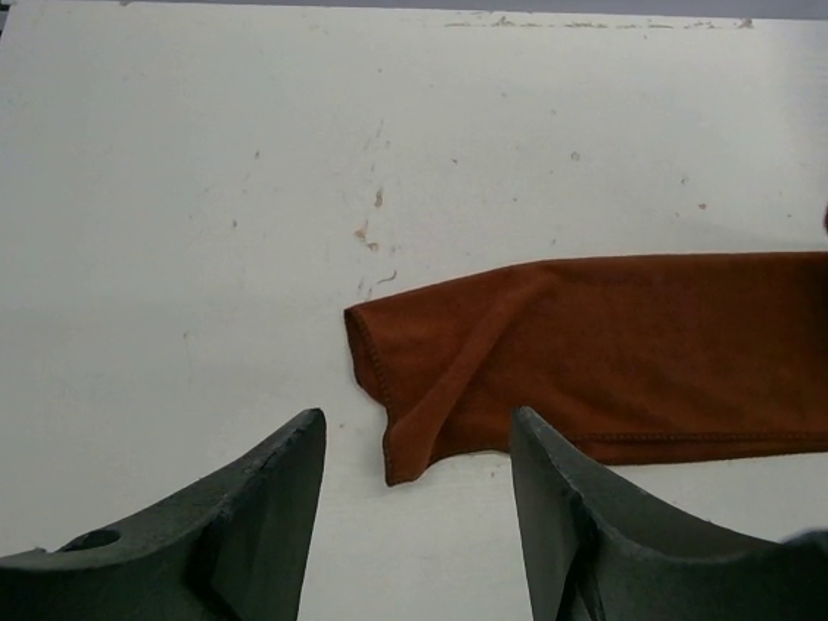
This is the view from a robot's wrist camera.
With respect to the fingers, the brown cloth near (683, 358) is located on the right.
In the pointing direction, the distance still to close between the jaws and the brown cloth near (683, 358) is 165 mm.
